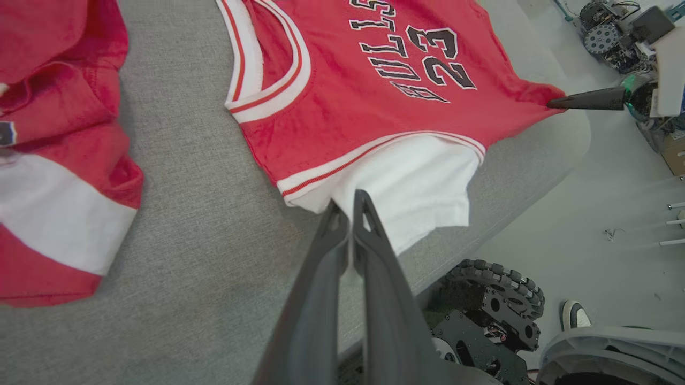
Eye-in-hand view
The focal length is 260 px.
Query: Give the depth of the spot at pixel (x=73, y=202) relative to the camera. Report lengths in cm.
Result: 12.9 centimetres
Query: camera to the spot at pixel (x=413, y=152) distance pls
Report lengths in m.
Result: 0.146 metres
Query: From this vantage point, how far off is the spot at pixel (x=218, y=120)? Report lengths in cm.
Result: 19.3 centimetres
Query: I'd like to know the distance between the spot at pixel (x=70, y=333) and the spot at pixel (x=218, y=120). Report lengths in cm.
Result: 15.4 centimetres
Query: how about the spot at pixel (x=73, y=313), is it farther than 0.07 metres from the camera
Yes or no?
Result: yes
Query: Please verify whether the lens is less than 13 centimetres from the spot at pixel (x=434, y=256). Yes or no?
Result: no
